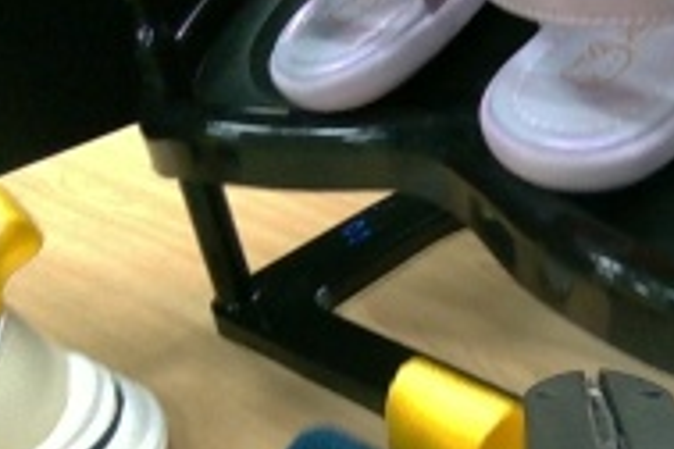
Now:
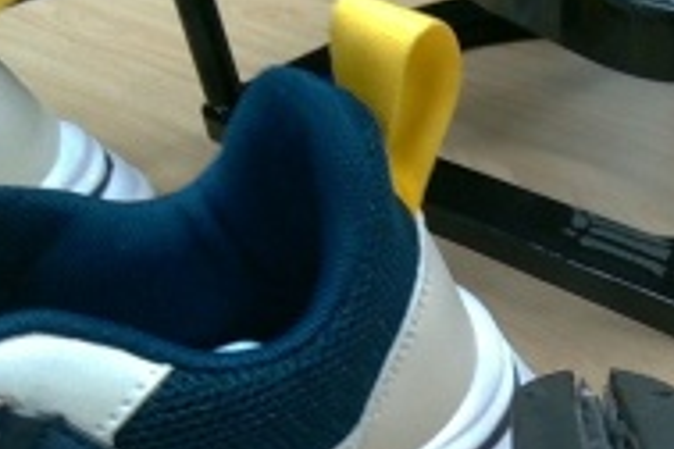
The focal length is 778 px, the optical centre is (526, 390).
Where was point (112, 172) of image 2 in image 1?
[122, 408]
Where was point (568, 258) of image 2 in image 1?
out of view
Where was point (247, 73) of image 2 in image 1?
[256, 252]
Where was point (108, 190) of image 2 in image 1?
[120, 434]
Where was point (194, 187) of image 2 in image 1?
out of view
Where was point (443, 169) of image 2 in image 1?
hidden
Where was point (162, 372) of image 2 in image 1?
out of view
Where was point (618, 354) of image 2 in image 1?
out of view
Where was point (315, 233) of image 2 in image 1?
out of view
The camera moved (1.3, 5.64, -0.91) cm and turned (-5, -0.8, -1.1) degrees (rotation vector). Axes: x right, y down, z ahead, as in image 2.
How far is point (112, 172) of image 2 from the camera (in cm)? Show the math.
In image 1: (122, 408)
Lens distortion: small
Without the rotation = (122, 408) rotated by (5, 0.8, 1.1) degrees = (135, 333)
Disparity in y = 333 − 172 = 161 px
Pixels from centre = 333 − 390 = -57 px
Depth = (focal length × move down − pixels from centre × move ahead) ÷ disparity = (778 × 5.64 − (-57) × (-0.91)) ÷ 161 = (4387.92 − 51.87) ÷ 161 = 4336.05 ÷ 161 = 26.9 cm
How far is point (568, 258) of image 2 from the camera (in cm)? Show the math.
In image 1: out of view, so can't triangulate
Depth by eye ≈ 25.3 cm
